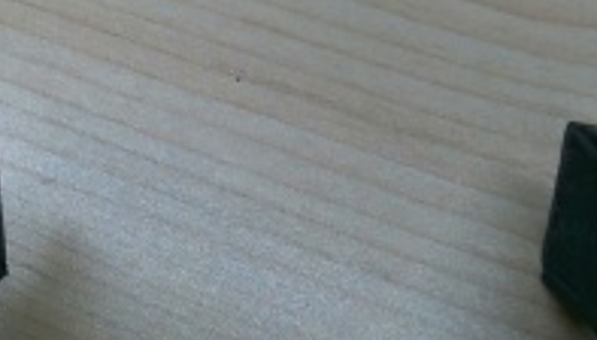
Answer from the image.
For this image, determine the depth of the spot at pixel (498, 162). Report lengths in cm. 11.3 cm, roughly.
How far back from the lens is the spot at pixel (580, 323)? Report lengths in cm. Looks like 10.5 cm.
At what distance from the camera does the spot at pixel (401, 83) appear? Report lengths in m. The camera is 0.117 m from the spot at pixel (401, 83).
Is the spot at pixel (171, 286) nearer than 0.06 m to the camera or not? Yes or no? no
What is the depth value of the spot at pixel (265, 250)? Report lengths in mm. 107 mm from the camera.
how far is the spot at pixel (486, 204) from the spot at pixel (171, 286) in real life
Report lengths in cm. Somewhere around 5.2 cm.
